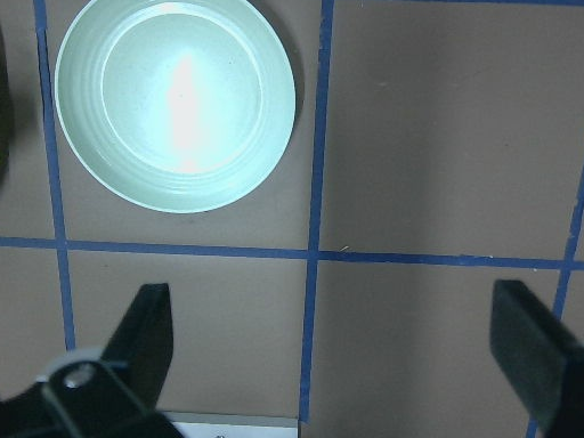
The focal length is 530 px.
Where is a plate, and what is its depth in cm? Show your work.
Location: (175, 92)
Endpoints: (55, 92), (293, 92)
Apparent span = 293 − 55 = 238 px
True span ≈ 19.4 cm
Distance from the camera = focal length × true span ÷ apparent span = 530 × 19.4 ÷ 238 = 43.2 cm
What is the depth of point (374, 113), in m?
0.46
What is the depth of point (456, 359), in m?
0.53
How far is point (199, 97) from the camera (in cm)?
45.2
